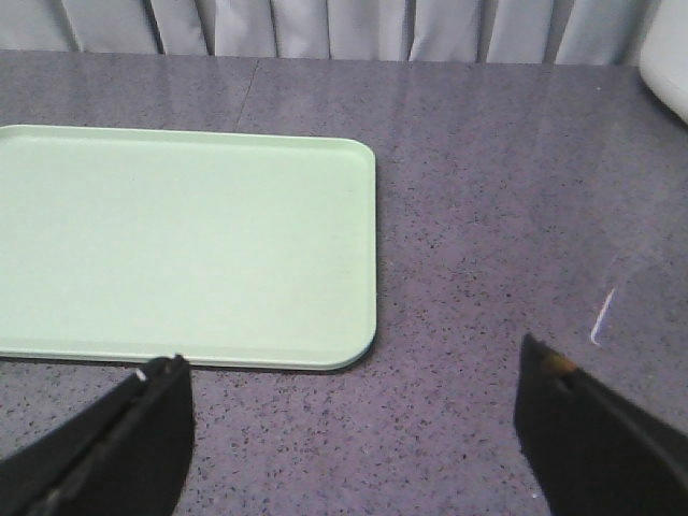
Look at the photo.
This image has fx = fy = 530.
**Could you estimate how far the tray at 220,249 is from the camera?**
40.4 centimeters

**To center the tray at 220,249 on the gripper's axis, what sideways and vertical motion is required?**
9.7 centimeters left, 7.4 centimeters down

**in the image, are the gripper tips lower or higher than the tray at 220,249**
lower

